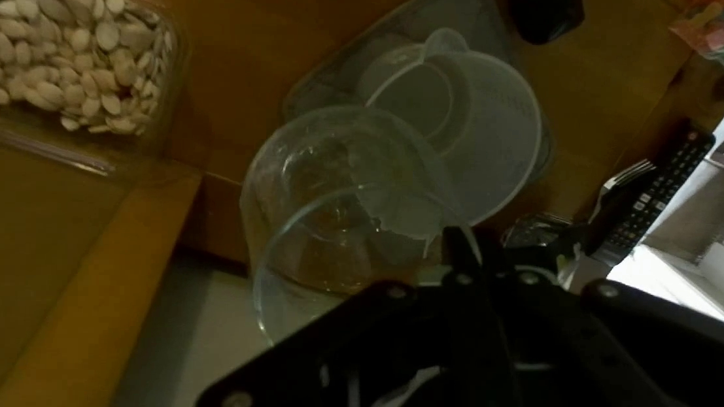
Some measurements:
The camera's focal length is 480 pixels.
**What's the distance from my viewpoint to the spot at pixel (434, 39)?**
288 mm or so.

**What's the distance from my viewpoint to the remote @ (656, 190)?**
475 mm or so.

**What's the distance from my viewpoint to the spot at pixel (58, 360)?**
245 mm or so.

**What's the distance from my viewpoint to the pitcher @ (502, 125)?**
372 mm or so.

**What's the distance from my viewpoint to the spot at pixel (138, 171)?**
406 mm or so.

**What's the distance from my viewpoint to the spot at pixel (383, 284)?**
123 mm or so.

